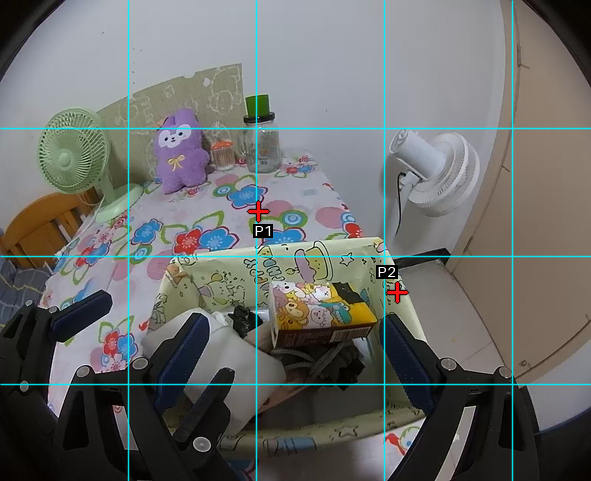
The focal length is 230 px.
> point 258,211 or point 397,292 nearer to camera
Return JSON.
{"result": "point 397,292"}
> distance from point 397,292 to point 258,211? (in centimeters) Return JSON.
{"result_cm": 30.6}
